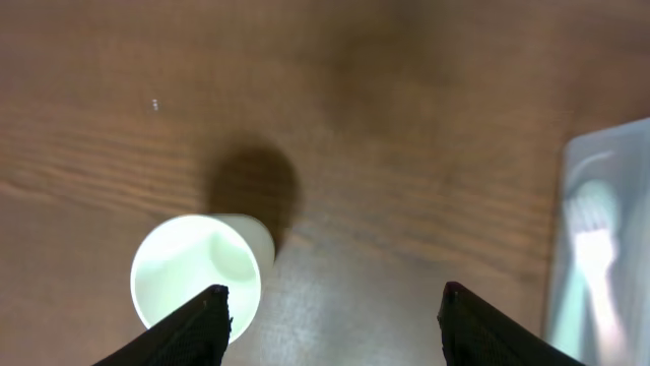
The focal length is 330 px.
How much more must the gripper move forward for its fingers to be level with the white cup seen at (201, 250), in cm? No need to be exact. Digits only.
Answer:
13
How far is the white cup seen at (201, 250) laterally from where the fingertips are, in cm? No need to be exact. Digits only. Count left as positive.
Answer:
+9
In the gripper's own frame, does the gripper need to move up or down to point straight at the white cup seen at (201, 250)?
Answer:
down
